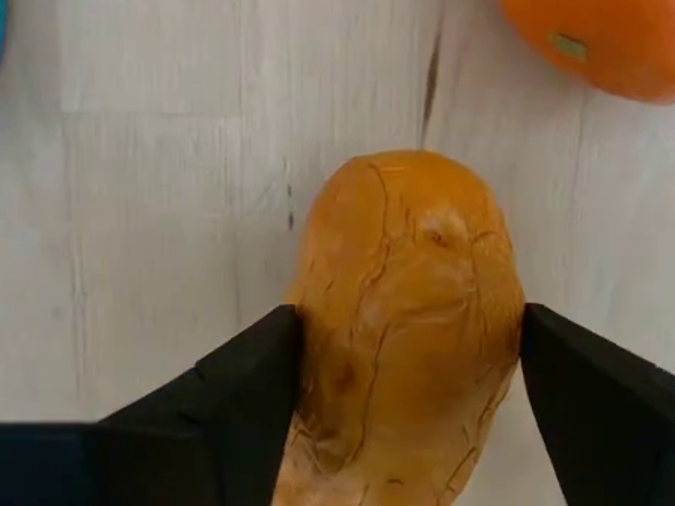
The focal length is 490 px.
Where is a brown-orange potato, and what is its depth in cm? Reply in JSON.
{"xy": [406, 321], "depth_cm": 8.5}
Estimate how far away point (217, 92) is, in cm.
10.2
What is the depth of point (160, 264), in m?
0.111
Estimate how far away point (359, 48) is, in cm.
10.2
